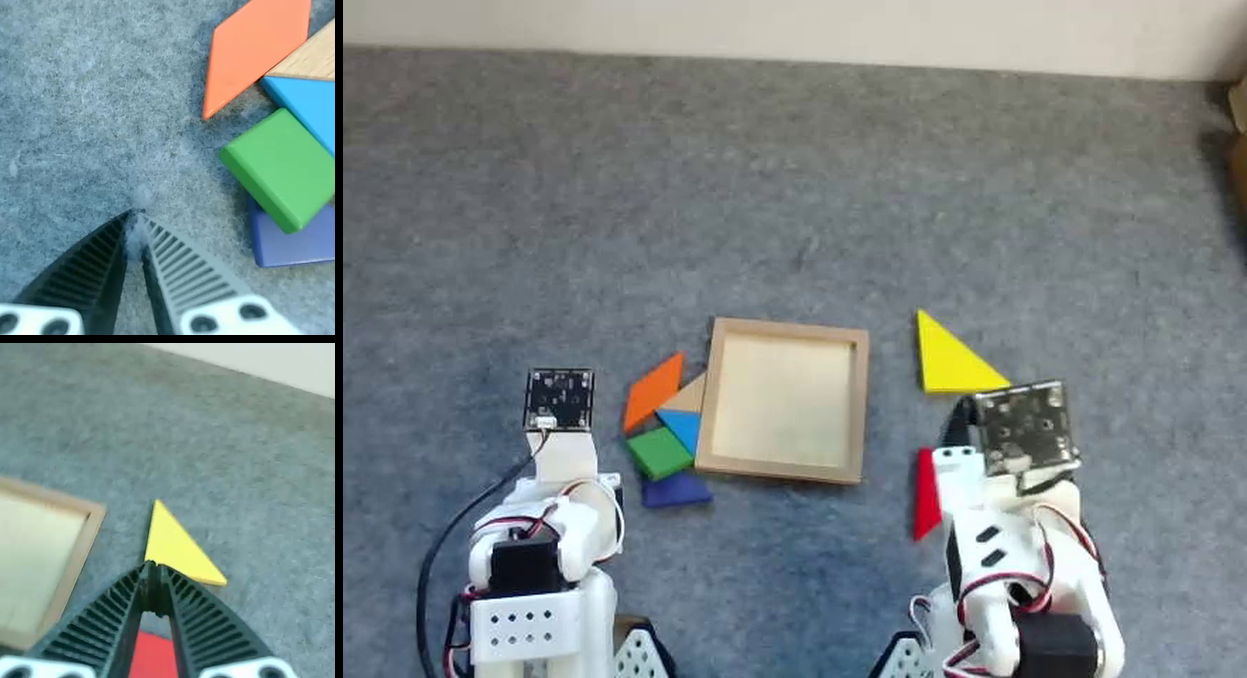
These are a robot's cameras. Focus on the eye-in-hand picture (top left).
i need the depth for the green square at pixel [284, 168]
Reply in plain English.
113 mm or so.
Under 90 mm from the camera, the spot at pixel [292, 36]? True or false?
False
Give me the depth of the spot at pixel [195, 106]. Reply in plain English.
I'd estimate 130 mm.
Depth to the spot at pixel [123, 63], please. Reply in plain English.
Close to 132 mm.
